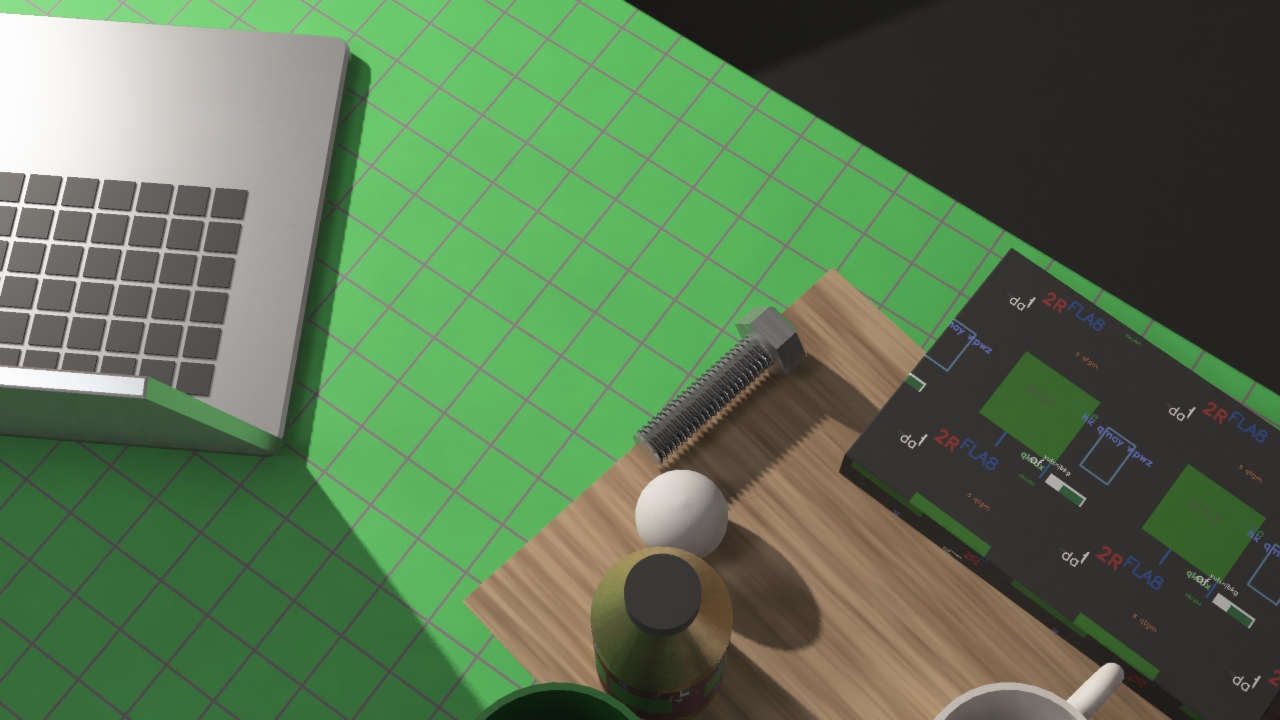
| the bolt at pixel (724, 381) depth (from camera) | 811 mm |
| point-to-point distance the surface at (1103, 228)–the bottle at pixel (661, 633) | 1175 mm |
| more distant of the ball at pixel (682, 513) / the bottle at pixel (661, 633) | the ball |
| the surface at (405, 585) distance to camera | 800 mm |
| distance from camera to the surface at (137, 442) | 806 mm |
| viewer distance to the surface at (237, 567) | 804 mm |
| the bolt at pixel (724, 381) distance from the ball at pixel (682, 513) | 76 mm |
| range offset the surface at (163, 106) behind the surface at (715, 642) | 195 mm |
